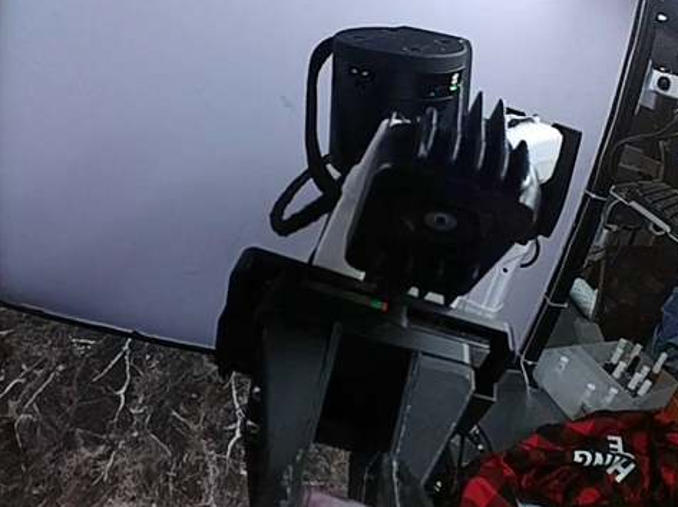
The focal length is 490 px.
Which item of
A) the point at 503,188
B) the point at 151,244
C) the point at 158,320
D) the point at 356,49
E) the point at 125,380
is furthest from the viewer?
the point at 158,320

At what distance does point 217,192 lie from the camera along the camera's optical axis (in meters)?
0.71

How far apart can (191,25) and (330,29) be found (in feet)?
0.64

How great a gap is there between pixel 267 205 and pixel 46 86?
1.294 ft

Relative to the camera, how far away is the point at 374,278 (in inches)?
5.30

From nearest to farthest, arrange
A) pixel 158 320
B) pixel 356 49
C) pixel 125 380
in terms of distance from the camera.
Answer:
pixel 356 49 < pixel 125 380 < pixel 158 320

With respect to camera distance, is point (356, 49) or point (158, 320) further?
point (158, 320)

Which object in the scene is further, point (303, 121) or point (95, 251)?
point (95, 251)

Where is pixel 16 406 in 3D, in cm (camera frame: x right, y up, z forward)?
(-42.1, -20.7, 53.1)

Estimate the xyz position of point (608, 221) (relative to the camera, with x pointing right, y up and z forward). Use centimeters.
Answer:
(45.4, 4.9, 74.4)

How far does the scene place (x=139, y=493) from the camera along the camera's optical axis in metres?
0.48

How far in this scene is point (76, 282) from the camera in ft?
2.51

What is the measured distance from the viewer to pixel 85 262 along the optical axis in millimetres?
750

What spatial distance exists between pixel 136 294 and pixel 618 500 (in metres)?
0.82

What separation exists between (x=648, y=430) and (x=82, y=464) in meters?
0.80

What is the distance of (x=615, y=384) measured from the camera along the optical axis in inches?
30.65

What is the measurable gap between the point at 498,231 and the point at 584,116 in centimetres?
70.7

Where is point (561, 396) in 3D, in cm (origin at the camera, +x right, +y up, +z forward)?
(39.1, -25.5, 78.8)

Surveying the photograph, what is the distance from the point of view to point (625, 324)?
4.717ft

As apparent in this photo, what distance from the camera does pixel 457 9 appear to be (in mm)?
614

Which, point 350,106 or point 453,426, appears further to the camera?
point 350,106

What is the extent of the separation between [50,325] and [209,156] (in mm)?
378

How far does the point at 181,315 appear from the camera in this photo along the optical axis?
79.8cm
